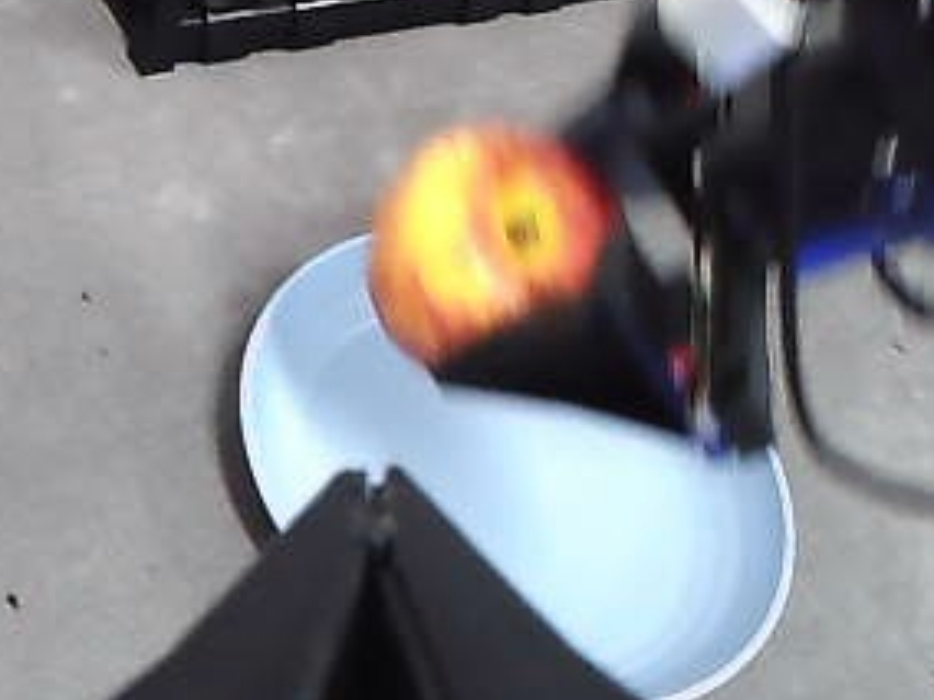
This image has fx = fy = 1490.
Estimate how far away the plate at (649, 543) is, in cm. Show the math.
Actual size ≈ 19.5 cm
Edge pixels: (249, 342), (774, 623)
Apparent size = √((774 - 249)² + (623 - 342)²) = 595 px
Distance = focal length × actual size / apparent size = 1490 × 19.5 / 595 = 48.8 cm
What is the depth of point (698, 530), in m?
0.522
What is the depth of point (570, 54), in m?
0.712
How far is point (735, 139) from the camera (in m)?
0.364
